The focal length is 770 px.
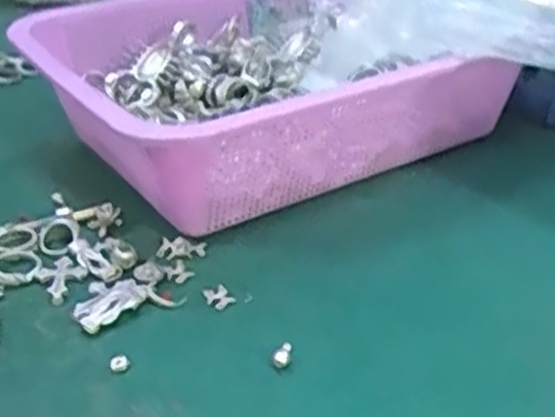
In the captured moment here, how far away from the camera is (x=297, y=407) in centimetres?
32.3

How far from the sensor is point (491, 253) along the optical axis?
406mm

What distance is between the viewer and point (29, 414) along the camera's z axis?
313 mm

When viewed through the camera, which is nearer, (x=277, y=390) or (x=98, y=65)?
(x=277, y=390)

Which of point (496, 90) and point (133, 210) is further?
point (496, 90)

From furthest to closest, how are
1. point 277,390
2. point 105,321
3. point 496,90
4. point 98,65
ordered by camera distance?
point 98,65 → point 496,90 → point 105,321 → point 277,390

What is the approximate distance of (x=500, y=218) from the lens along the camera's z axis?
0.440 metres

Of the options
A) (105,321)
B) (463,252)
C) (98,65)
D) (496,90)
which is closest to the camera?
(105,321)

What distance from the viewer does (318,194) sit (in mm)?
454

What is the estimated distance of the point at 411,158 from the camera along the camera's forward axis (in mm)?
484

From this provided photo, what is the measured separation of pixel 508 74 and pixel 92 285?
0.948 feet

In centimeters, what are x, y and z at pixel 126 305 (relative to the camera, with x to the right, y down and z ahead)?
(-7.2, 4.6, 37.2)

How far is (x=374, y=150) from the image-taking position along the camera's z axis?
1.514 feet

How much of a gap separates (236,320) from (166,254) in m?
0.062

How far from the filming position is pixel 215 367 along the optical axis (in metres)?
0.339

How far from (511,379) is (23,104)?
0.446 meters

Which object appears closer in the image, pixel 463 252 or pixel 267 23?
pixel 463 252

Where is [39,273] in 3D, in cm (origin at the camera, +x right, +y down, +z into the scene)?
(-12.0, 3.3, 39.7)

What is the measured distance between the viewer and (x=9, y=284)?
391 mm

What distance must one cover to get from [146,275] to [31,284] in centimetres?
5.7

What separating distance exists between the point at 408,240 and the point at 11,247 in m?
0.213

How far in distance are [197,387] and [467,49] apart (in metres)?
0.246

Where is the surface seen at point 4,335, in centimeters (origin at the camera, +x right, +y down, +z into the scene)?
(-12.4, 5.8, 35.9)
